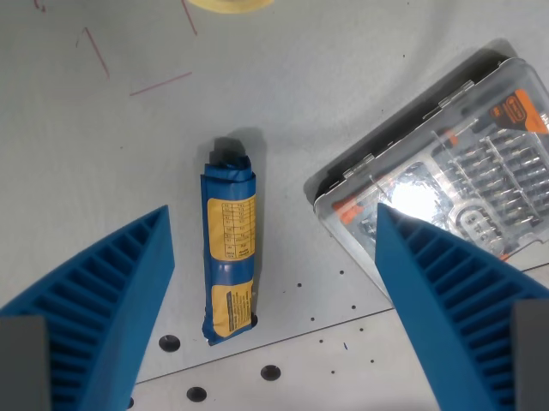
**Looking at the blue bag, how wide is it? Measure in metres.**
0.038 metres

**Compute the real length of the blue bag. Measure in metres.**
0.147 metres

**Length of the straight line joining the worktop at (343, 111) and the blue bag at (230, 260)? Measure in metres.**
0.134 metres

